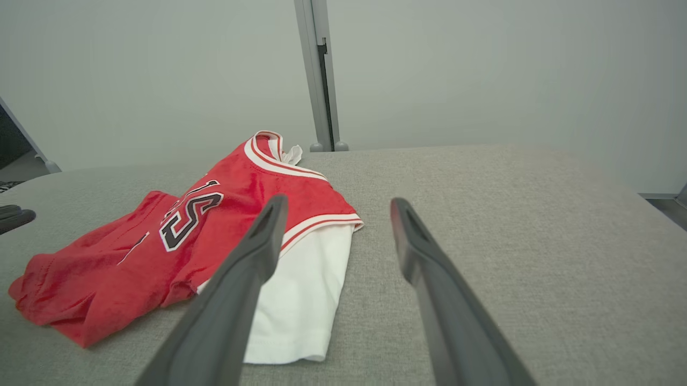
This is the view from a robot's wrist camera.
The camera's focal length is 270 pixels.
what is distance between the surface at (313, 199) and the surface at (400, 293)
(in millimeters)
126
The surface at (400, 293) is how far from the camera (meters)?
0.209
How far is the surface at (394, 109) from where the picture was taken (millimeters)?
650
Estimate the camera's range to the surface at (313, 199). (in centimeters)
27.7
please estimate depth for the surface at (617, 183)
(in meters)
0.308
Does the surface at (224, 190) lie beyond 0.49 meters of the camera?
no
